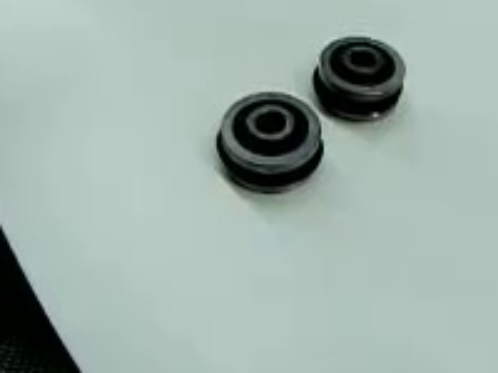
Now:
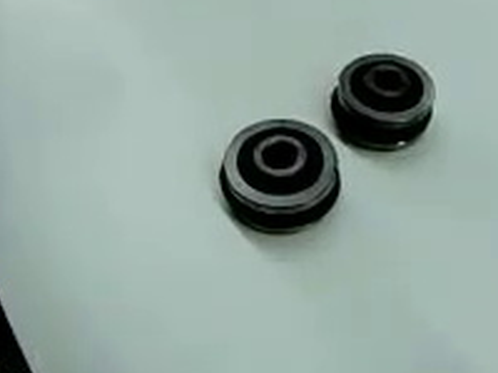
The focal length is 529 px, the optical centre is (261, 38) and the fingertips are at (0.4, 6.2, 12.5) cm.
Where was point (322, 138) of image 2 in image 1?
[307, 108]
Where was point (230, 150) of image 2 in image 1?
[225, 118]
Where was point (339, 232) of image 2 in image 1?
[324, 192]
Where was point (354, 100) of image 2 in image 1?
[334, 76]
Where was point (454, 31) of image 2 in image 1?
[425, 17]
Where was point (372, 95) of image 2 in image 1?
[349, 72]
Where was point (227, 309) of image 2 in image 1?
[226, 259]
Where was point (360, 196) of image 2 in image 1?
[341, 160]
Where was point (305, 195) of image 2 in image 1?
[292, 156]
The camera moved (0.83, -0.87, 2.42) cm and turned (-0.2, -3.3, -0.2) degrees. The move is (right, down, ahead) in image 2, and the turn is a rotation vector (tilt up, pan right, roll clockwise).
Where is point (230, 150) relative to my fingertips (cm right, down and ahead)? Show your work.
Same point in image 1: (225, 118)
Lens distortion: small
Corrected for the turn = (225, 118) rotated by (0.2, 3.3, 0.2) degrees = (255, 116)
Disparity in y = 116 - 150 = -34 px
Pixels from centre = 116 - 38 = 78 px
Depth = (focal length · move down - pixels from centre · move ahead) / disparity = (529 · (-0.87) - 78 · 2.42) / (-34) = (-460.23 - 188.76) / (-34) = -648.99 / (-34) = 19.1 cm
Right of the camera = (x - centre x) · depth / focal length = (230 - 261) · 19.1 / 529 = -1.1 cm
Down from the camera = (y - centre y) · depth / focal length = (150 - 38) · 19.1 / 529 = 4.0 cm
Offset = (right, down, depth) - fingertips = (-1.1, 4.0, 19.1) - (0.4, 6.2, 12.5) = (-1.5, -2.2, 6.6) cm
If I closed now, would that point be between the fingertips? no
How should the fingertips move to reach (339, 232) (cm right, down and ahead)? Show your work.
Same point in image 1: (324, 192)
Lens distortion: too large to triangulate
Depth ≈ 18.1 cm
Right of the camera ≈ 2.8 cm
Down from the camera ≈ 7.0 cm
Offset = (right, down, depth) - fingertips = (2.8, 7.0, 18.1) - (0.4, 6.2, 12.5) = (2.4, 0.8, 5.6) cm
If I closed now, would that point be between the fingertips? no
